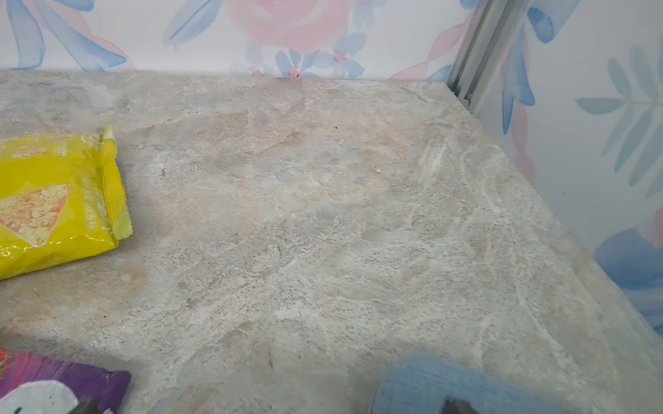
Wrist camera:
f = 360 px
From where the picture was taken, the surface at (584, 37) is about 14.5 inches away.
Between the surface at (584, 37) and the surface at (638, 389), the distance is 11.1 inches.
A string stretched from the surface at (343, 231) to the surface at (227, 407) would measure 5.2 inches.
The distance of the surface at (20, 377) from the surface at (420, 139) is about 13.3 inches.
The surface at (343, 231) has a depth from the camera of 10.2 inches.
